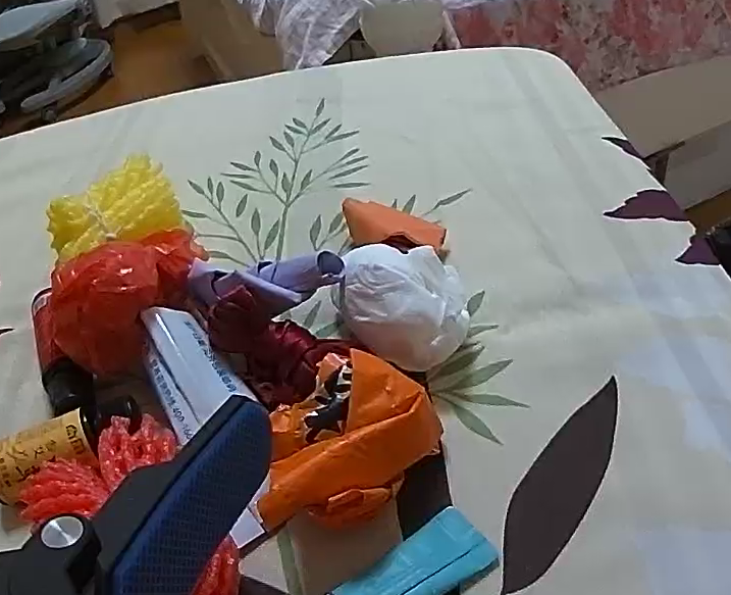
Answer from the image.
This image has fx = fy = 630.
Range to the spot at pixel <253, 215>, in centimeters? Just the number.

33

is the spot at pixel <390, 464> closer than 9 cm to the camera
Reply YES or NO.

NO

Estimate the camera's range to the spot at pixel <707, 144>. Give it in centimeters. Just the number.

112

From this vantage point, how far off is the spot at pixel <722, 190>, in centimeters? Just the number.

125

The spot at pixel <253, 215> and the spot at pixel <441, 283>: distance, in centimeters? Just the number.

13

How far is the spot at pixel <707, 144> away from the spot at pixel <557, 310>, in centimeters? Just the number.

111

